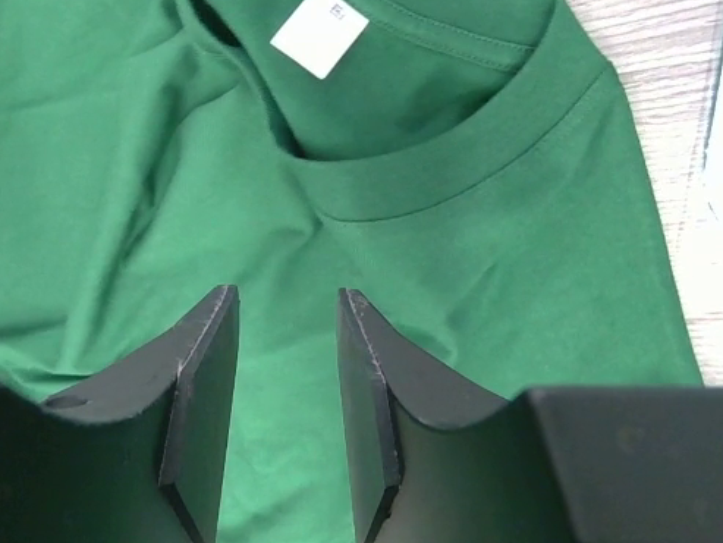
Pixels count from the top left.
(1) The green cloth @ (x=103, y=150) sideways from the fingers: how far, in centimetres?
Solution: Left by 11.0cm
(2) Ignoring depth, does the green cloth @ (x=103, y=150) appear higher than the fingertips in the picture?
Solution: Yes
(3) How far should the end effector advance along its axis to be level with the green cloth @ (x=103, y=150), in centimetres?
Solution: 16.7cm
